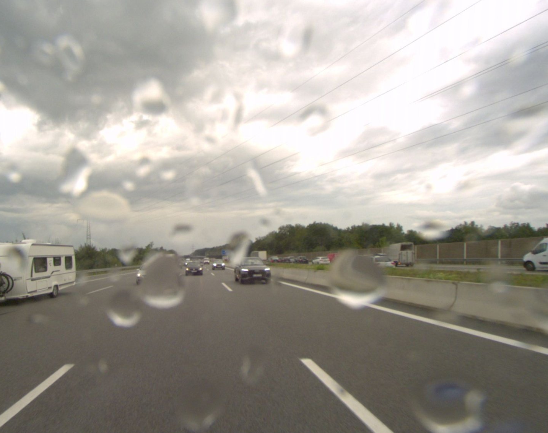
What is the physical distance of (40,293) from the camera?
40.9 feet

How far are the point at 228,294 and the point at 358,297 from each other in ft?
17.9

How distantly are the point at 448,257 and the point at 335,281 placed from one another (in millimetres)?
41302

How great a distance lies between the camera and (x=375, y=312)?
10.8 meters

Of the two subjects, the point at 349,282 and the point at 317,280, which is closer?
the point at 349,282

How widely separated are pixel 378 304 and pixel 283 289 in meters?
6.34

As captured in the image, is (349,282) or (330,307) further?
(349,282)

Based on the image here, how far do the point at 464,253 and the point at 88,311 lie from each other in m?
49.9

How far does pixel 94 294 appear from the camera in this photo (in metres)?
15.6

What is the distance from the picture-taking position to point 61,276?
48.5 feet

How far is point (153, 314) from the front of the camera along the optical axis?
32.4 feet

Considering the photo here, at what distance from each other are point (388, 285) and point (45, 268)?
13.7m

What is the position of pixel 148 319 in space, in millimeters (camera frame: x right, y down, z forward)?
(-3541, 2859, 9011)

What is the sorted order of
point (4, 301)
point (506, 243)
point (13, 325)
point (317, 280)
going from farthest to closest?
1. point (506, 243)
2. point (317, 280)
3. point (4, 301)
4. point (13, 325)

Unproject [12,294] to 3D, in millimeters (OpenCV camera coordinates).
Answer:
(-9920, 2845, 11160)

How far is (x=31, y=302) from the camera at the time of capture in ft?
42.0

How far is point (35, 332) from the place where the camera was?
706 cm

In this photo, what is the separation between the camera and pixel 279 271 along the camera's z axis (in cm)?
2861

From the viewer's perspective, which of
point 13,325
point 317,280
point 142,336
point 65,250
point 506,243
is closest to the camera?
point 142,336

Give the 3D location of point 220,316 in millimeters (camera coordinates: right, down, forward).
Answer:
(-1599, 2882, 9796)

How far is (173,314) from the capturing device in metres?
10.0

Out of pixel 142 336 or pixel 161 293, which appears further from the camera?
pixel 161 293

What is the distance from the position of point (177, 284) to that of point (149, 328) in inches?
580
